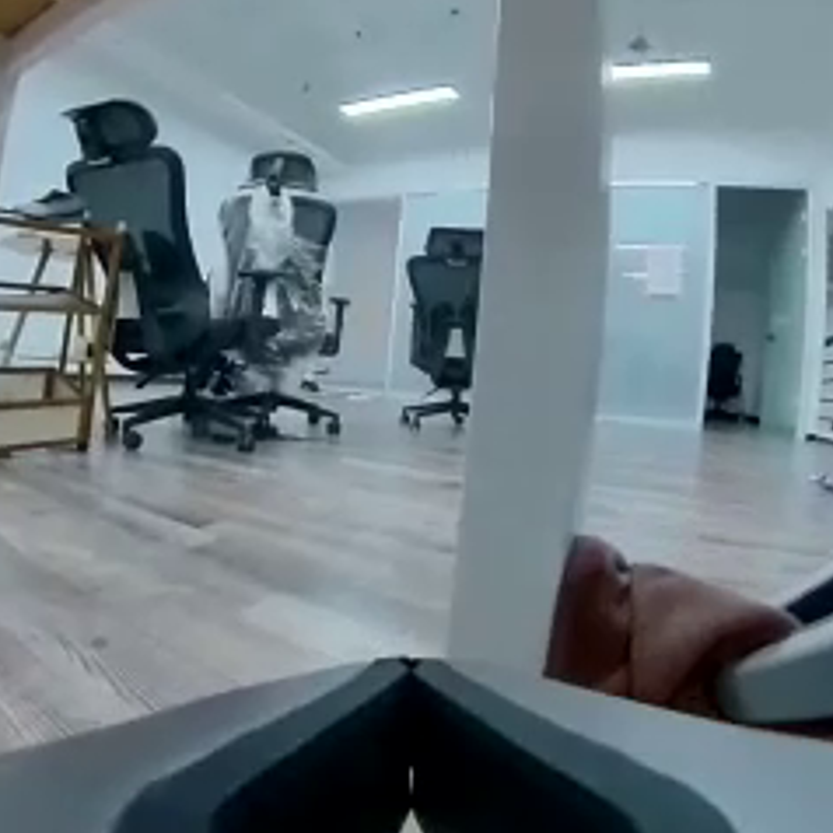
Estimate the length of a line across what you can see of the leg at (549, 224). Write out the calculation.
Physical span ≈ 5.5 cm
Endpoints: (486, 220), (608, 229)
Span in the image = √((608 - 486)² + (229 - 220)²) = 122 px
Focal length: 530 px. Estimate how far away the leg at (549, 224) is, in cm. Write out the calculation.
Depth = focal length · physical span / span in the image = 530 · 5.5 / 122 = 23.9 cm
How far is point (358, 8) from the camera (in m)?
4.15
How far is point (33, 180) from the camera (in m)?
3.21
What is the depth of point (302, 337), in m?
2.15
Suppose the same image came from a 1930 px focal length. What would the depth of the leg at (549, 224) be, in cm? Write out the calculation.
Depth = focal length · physical span / span in the image = 1930 · 5.5 / 122 = 87.0 cm
